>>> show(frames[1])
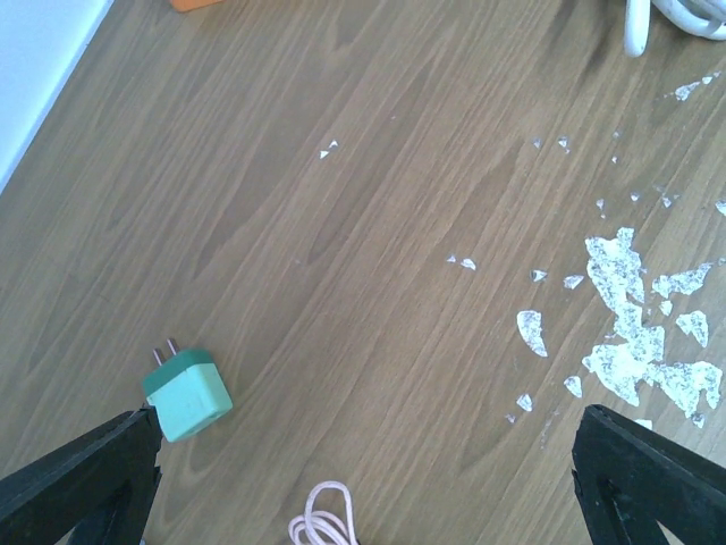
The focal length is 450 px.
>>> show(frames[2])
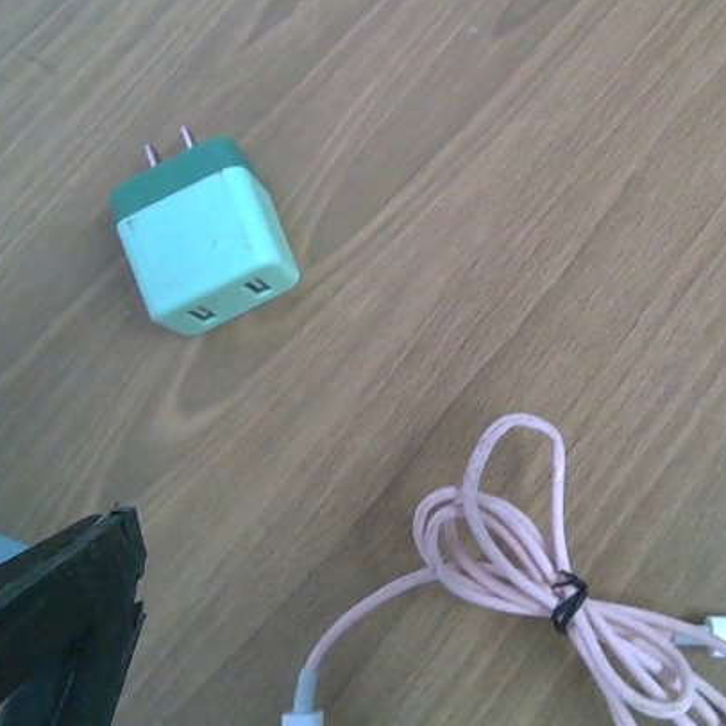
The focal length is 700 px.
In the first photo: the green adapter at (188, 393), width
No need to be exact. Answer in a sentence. To grasp the green adapter at (188, 393), the gripper must open about 46 mm.
